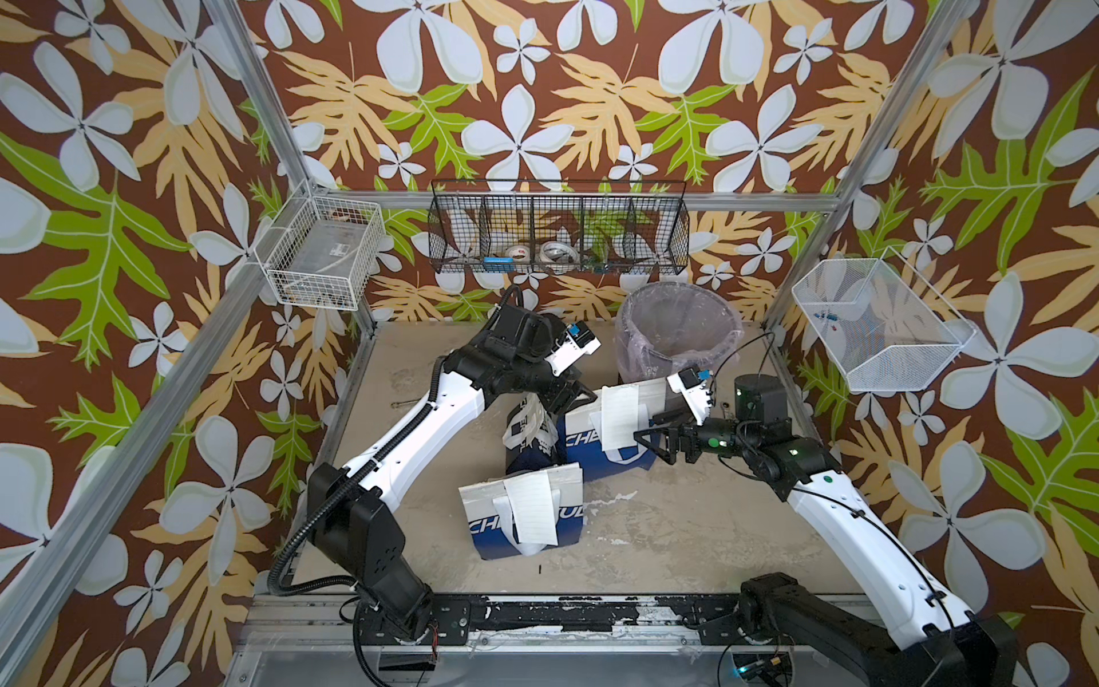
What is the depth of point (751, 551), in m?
0.835
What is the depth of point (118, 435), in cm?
52.5
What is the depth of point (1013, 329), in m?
0.596
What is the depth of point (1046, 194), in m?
0.562
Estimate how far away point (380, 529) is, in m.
0.437
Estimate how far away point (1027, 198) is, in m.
0.582
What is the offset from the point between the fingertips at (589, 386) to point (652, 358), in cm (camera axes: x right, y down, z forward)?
12.7, -5.2, 5.1
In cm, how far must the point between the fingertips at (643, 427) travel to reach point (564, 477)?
17.0
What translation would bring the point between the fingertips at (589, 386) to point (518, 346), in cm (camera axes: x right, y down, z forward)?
-11.9, -6.7, -13.8
